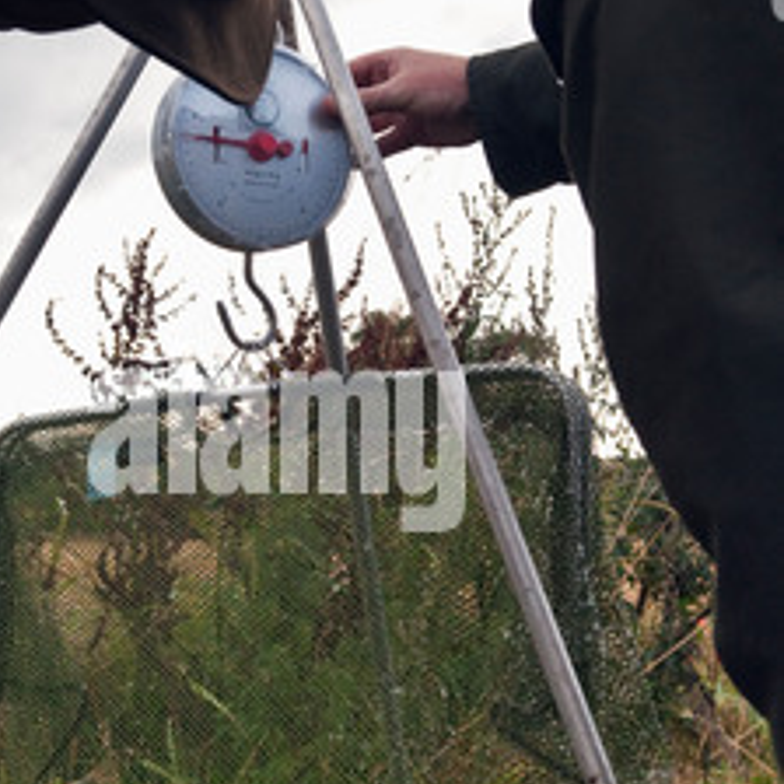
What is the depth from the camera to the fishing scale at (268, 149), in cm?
221.1
